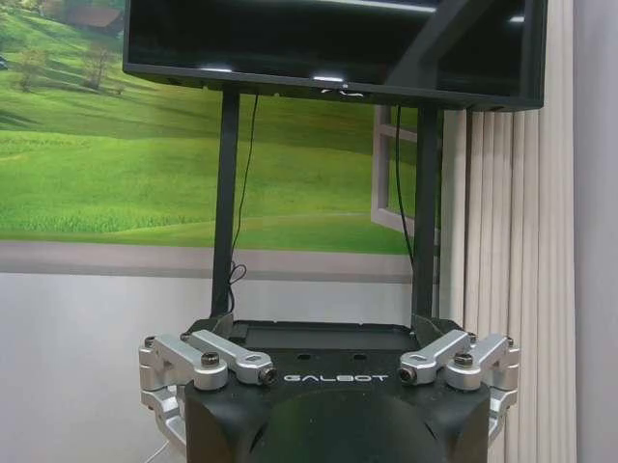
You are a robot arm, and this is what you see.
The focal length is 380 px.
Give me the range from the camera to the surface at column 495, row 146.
Around 101.9 cm

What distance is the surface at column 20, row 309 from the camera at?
Around 98.6 cm

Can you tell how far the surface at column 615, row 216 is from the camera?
Around 96.6 cm

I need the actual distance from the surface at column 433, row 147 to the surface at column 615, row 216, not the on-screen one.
Around 50.0 cm

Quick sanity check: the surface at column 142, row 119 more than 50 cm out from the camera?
Yes

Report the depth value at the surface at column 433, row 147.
Around 99.2 cm

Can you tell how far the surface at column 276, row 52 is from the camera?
Around 83.7 cm

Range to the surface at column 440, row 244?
Around 109.3 cm

